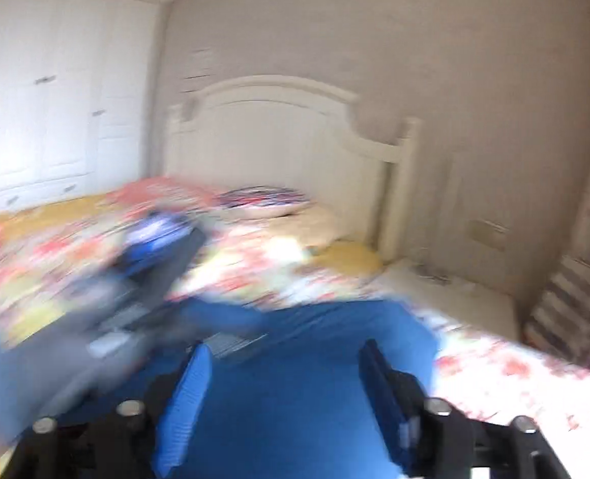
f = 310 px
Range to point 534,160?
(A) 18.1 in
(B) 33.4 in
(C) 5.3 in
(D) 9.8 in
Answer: B
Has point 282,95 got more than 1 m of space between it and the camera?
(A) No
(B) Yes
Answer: B
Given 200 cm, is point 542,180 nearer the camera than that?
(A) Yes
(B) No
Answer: A
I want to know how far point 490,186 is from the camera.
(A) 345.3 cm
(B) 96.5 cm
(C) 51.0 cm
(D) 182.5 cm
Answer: B
